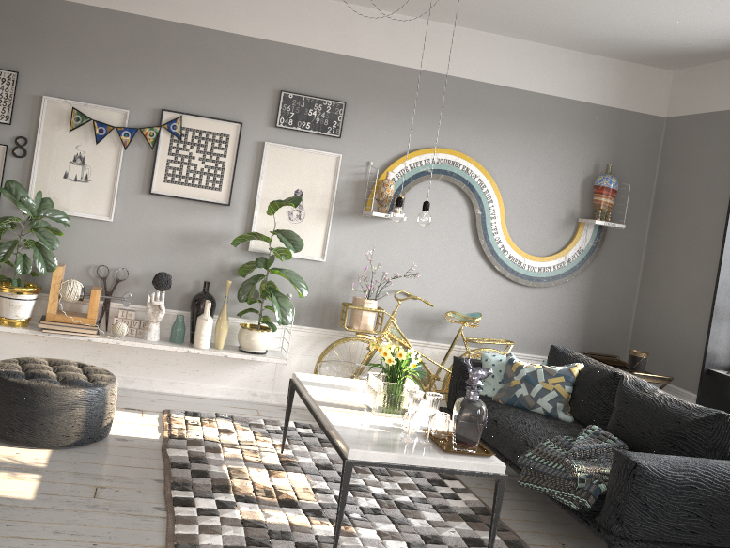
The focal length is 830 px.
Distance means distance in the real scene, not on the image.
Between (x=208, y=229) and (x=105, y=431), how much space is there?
71.0 inches

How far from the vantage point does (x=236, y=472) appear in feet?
14.7

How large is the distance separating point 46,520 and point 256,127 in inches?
128

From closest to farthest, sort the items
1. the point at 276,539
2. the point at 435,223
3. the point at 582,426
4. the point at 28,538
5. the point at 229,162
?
the point at 28,538 < the point at 276,539 < the point at 582,426 < the point at 229,162 < the point at 435,223

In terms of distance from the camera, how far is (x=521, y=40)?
20.9 ft

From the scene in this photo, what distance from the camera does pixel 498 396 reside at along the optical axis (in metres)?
5.55

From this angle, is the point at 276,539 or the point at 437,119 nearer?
the point at 276,539

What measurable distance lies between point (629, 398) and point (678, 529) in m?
1.03

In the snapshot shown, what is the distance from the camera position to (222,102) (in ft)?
19.2

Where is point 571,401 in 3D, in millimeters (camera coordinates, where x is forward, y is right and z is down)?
(5363, 1294, 798)

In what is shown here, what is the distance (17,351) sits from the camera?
18.7 feet

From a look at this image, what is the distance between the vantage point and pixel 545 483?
4333mm

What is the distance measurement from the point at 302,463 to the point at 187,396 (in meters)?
1.48

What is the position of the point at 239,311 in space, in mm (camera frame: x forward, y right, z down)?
(6061, -921, 273)

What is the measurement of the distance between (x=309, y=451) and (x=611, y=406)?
1.83 metres

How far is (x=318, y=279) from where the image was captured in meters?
6.18

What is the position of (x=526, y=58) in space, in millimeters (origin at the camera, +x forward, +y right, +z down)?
(6398, 1246, -1662)

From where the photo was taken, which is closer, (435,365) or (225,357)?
(225,357)

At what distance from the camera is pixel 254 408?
19.5ft

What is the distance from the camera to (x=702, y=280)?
20.0ft

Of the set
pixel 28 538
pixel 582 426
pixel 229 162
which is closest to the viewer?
pixel 28 538

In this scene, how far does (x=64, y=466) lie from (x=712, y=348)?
14.1ft

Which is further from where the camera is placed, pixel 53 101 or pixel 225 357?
pixel 225 357
